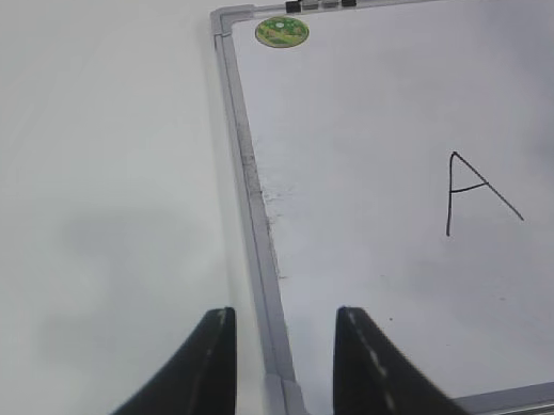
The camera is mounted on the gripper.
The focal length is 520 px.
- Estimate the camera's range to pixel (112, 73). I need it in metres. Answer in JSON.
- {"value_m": 0.505}
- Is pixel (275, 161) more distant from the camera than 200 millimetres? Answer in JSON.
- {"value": true}
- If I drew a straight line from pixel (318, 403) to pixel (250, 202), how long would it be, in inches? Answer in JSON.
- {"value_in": 6.3}
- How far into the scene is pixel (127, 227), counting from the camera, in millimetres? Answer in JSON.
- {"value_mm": 389}
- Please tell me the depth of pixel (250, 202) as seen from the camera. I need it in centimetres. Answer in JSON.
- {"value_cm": 40.2}
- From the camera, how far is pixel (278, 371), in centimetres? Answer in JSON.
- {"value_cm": 31.6}
